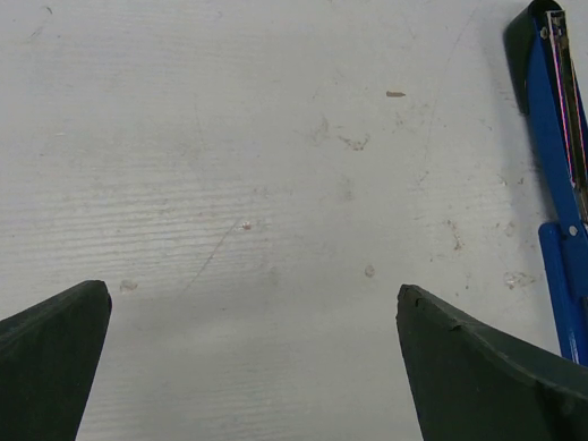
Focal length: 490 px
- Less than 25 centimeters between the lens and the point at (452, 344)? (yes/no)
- yes
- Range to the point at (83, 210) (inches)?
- 10 inches
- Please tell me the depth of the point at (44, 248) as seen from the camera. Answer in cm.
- 25 centimeters
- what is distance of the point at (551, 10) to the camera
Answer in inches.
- 12 inches
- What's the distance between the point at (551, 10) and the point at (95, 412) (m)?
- 0.35 meters
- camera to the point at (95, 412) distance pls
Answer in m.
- 0.24 meters
